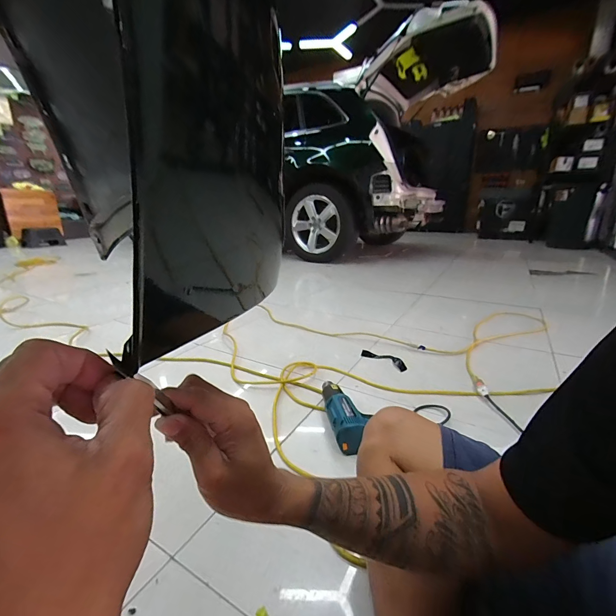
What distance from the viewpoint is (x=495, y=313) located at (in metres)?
1.686

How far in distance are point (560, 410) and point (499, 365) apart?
993mm

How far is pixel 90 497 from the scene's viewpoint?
11.0 centimetres

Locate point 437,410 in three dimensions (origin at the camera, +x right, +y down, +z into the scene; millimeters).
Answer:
(347, 275, 868)

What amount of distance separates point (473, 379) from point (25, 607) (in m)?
1.127

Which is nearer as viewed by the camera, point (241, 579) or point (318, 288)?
point (241, 579)

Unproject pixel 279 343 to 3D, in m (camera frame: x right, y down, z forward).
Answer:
(-0.121, 0.156, 1.407)

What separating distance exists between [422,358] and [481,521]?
3.054ft

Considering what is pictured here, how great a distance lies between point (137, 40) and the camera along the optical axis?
336 millimetres

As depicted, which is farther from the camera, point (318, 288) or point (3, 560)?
point (318, 288)

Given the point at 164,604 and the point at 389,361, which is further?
the point at 389,361

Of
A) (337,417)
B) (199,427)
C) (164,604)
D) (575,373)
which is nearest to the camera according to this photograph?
(199,427)

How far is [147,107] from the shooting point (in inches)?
15.79

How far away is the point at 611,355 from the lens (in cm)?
24.8

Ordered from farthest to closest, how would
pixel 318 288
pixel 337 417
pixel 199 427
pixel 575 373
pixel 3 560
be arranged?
pixel 318 288, pixel 337 417, pixel 575 373, pixel 199 427, pixel 3 560

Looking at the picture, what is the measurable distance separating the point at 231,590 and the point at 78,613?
49.7 centimetres

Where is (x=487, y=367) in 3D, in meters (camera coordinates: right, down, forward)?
(0.627, 0.212, 1.137)

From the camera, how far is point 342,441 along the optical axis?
72.1cm

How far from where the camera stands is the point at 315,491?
26.1cm

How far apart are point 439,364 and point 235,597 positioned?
917 millimetres

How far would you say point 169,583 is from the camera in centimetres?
48.1

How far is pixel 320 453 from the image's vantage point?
0.720m

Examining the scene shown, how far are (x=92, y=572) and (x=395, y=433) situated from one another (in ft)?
1.436
